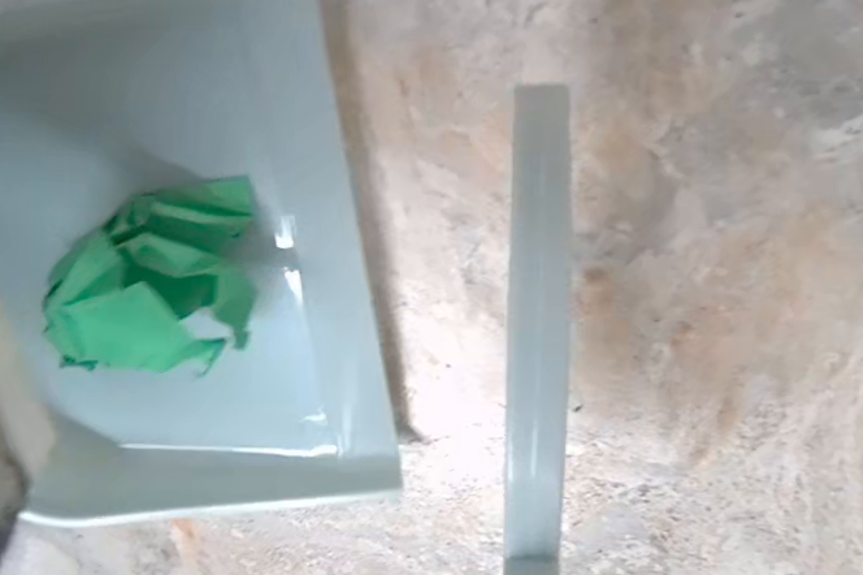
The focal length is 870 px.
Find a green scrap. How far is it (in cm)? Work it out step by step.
Location: (150, 281)
Opposite edges: (51, 269), (250, 277)
Apparent size = sqrt((250 - 51)^2 + (277 - 269)^2) = 199 px
True size: about 4.9 cm
Distance = focal length * true size / apparent size = 870 * 4.9 / 199 = 21.4 cm
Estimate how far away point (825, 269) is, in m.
0.22
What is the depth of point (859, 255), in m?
0.21
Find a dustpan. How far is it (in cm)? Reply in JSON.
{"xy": [0, 138], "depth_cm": 22.9}
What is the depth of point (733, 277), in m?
0.22
